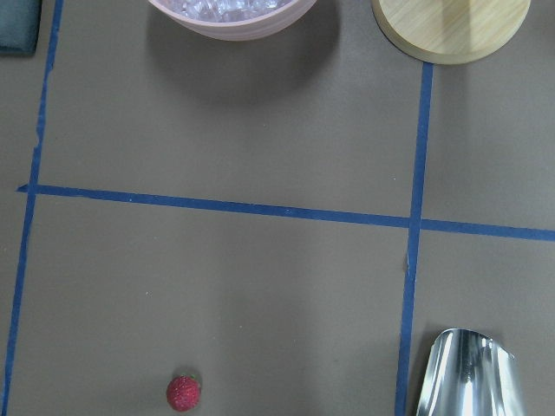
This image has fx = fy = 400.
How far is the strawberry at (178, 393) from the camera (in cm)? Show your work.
Real size ≈ 3.0 cm
Endpoints: (166, 393), (199, 393)
Size in the image = 199 - 166 = 33 px
Depth = focal length * real size / size in the image = 400 * 3.0 / 33 = 36.4 cm
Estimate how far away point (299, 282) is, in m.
0.392
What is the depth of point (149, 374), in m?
0.403
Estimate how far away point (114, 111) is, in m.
0.425
